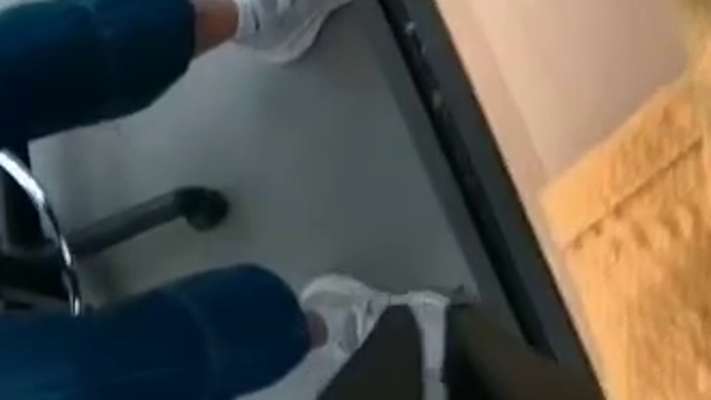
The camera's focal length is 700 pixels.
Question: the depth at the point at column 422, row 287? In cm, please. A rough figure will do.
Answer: The range from the camera to the point at column 422, row 287 is 96 cm.

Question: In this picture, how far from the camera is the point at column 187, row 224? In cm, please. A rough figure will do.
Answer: The distance between the lens and the point at column 187, row 224 is 109 cm.

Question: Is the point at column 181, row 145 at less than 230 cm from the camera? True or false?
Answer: true

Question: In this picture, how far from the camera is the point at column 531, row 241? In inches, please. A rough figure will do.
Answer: Measured from the camera, the point at column 531, row 241 is 7 in away.

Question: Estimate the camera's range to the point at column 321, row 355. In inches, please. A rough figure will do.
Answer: The camera sees the point at column 321, row 355 at a depth of 41 in.

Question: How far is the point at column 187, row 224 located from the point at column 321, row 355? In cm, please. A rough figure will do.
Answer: distance from the point at column 187, row 224 to the point at column 321, row 355 is roughly 29 cm

